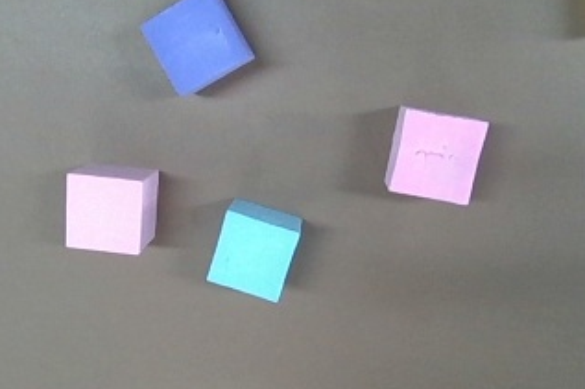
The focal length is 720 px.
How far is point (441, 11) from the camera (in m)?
0.56
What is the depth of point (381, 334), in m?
0.63
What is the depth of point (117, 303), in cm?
64.4
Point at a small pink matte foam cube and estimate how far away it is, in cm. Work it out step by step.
Location: (434, 144)
Edges: (391, 147), (476, 163)
Apparent size = √((476 − 391)² + (163 − 147)²) = 86 px
Physical size ≈ 6.3 cm
Distance = focal length × physical size / apparent size = 720 × 6.3 / 86 = 52.7 cm
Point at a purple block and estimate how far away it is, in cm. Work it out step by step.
Location: (196, 41)
Edges: (176, 4), (218, 77)
Apparent size = √((218 − 176)² + (77 − 4)²) = 84 px
Physical size ≈ 6.1 cm
Distance = focal length × physical size / apparent size = 720 × 6.1 / 84 = 52.3 cm
